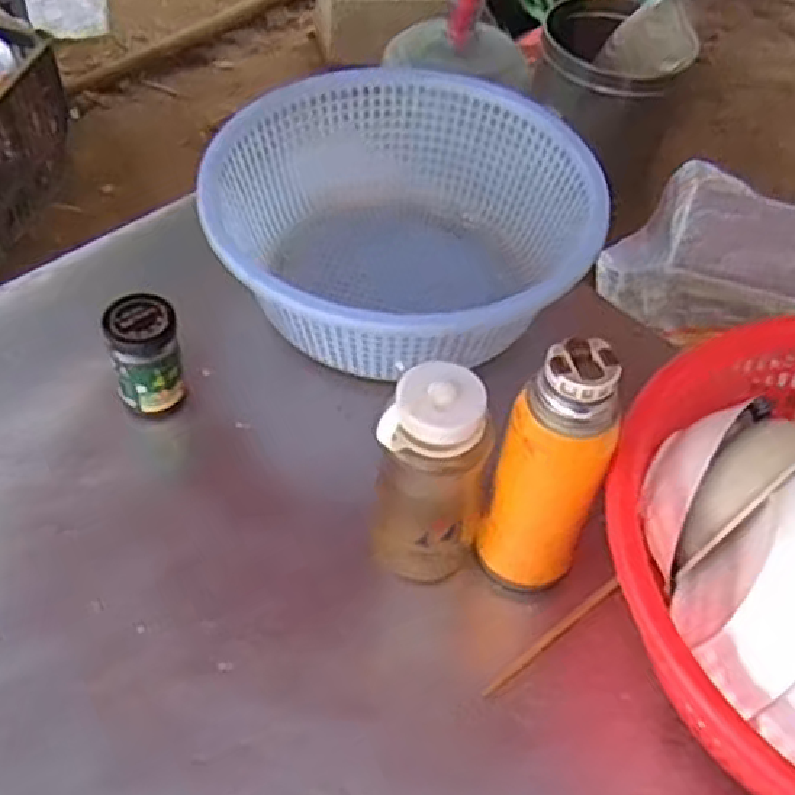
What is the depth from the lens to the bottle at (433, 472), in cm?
69.5
